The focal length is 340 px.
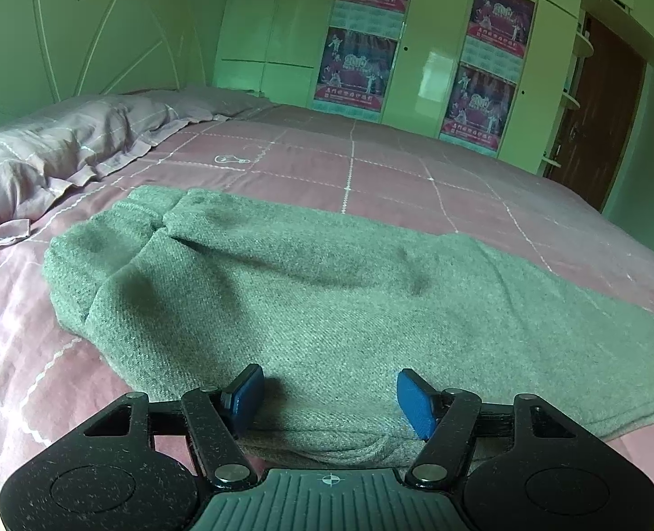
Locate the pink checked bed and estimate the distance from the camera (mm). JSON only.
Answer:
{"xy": [377, 163], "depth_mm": 621}

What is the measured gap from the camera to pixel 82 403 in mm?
124

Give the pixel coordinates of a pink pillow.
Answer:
[47, 154]

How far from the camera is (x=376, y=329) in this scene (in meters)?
0.201

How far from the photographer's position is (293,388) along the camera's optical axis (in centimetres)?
15.3

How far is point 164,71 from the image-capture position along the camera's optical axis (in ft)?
3.652

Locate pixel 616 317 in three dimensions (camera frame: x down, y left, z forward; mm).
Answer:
(54, -364, 307)

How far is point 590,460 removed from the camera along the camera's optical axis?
49mm

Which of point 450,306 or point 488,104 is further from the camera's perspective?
point 488,104

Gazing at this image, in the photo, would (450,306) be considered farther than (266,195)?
No

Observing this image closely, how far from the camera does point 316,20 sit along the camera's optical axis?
1.553m

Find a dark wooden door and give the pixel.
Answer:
[597,110]

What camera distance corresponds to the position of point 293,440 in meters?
0.124

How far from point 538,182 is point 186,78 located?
62.88 inches

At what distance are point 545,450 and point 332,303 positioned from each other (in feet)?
0.538

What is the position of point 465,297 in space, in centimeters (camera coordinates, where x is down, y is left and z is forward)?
(2.4, -11.1, 25.6)

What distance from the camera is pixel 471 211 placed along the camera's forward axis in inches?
20.33

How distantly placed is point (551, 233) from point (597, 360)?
397mm

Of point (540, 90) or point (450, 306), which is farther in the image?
point (540, 90)

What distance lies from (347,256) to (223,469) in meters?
0.189
